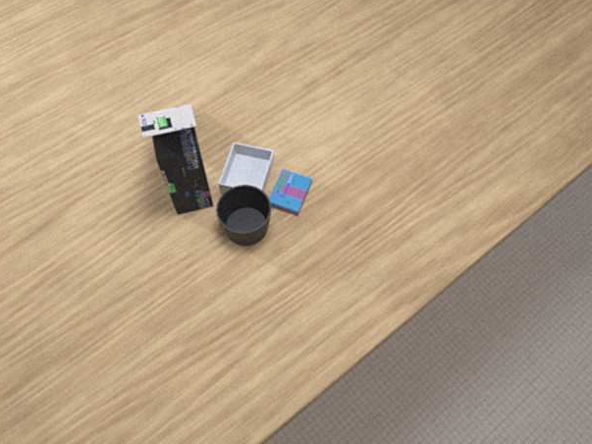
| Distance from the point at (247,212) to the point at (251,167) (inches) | 2.9 inches |
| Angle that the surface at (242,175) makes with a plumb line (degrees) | 90° |
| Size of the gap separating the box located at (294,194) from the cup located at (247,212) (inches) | 0.4 inches |
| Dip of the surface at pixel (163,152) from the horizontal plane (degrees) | 1° |
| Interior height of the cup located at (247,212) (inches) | 1.9 inches |
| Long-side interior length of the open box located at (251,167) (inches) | 2.7 inches |
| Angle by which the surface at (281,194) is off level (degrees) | 0° |
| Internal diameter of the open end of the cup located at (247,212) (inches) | 2.6 inches |
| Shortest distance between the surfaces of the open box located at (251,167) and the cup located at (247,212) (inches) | 0.3 inches |
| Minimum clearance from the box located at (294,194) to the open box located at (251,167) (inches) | 0.4 inches |
